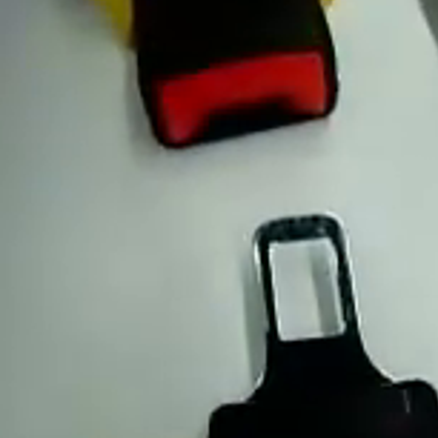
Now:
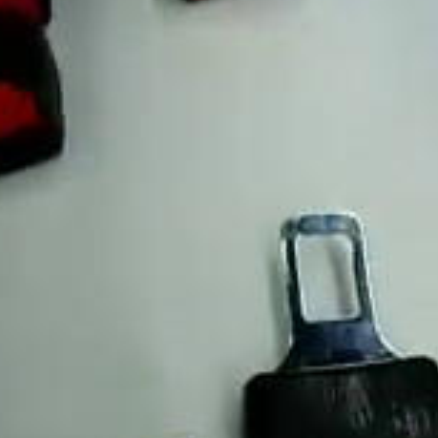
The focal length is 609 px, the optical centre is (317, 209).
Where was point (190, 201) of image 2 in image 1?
out of view
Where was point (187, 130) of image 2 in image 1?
out of view
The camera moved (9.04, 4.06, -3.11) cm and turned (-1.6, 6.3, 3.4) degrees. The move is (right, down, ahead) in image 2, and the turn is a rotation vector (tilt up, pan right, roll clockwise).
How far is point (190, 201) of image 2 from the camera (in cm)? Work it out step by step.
Same point in image 1: out of view, so can't triangulate
Depth ≈ 17.6 cm
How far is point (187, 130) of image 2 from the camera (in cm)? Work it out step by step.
Same point in image 1: out of view, so can't triangulate
Depth ≈ 18.7 cm
